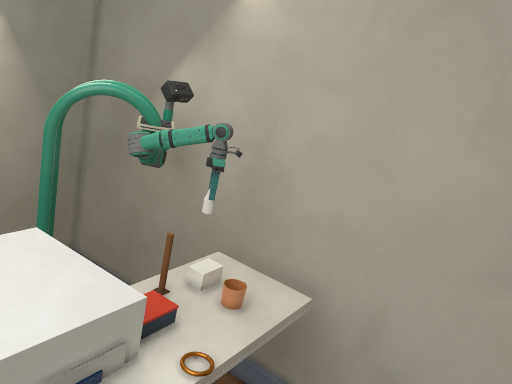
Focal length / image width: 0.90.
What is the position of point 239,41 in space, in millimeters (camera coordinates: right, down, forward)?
(-90, -818, 2521)

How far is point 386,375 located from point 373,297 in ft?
1.305

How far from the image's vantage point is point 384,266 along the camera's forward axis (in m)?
2.235

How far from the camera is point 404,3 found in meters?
2.026

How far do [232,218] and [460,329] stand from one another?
131.2 centimetres

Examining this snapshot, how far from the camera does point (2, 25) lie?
264.9cm

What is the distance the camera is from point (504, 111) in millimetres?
1869

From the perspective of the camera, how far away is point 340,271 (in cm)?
236.8

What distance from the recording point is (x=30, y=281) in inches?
55.08

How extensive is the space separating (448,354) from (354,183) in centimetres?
89.2

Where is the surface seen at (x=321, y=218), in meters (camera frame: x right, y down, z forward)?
(0.337, 0.136, 2.388)

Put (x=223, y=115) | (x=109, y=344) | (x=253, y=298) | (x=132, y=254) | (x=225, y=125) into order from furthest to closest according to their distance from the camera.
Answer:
1. (x=132, y=254)
2. (x=223, y=115)
3. (x=253, y=298)
4. (x=225, y=125)
5. (x=109, y=344)

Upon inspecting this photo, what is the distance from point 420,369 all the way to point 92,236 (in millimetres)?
2419

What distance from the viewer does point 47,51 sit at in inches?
114.89

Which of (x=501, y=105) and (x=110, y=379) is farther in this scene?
(x=501, y=105)

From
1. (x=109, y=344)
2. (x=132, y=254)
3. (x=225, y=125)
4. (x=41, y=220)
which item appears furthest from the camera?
(x=132, y=254)

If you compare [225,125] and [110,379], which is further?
[225,125]

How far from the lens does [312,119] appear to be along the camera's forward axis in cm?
234.2

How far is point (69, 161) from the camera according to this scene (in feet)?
10.903

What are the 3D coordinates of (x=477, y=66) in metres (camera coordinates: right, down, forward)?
(0.908, -0.515, 1.902)

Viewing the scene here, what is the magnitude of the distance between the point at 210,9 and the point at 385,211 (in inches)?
57.83

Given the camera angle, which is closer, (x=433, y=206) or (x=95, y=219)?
(x=433, y=206)

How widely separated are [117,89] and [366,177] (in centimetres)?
126.6
